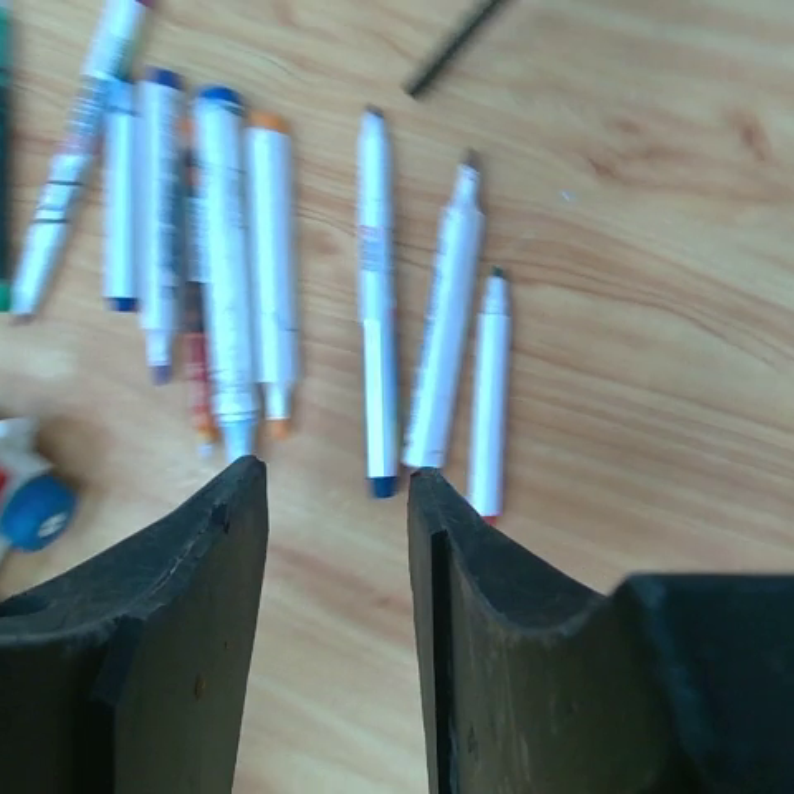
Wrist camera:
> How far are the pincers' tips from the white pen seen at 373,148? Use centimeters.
13.5
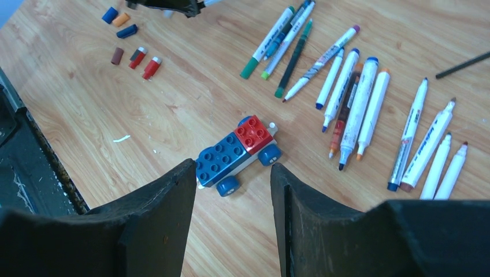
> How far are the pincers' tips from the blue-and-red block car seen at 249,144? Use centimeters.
12.1
